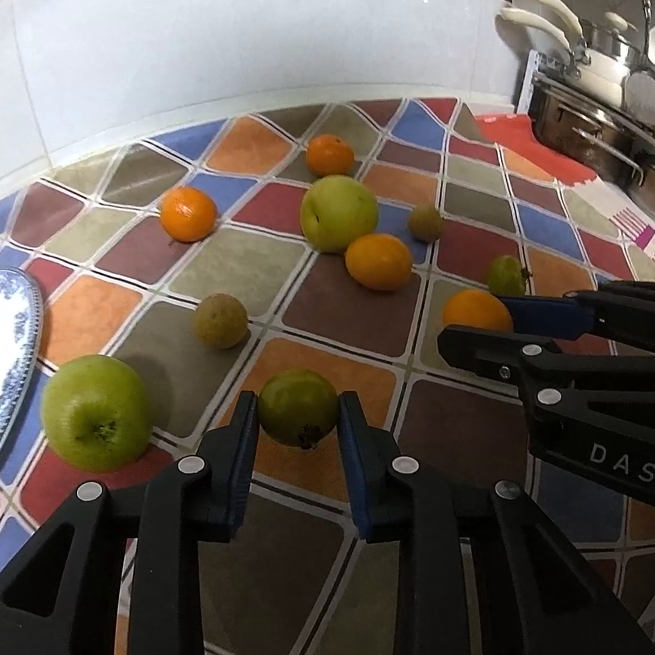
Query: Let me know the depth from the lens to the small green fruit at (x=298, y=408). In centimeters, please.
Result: Roughly 11.0 cm.
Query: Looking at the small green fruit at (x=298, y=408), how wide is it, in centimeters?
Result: Roughly 2.8 cm.
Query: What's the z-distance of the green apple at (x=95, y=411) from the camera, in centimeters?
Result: Roughly 10.8 cm.
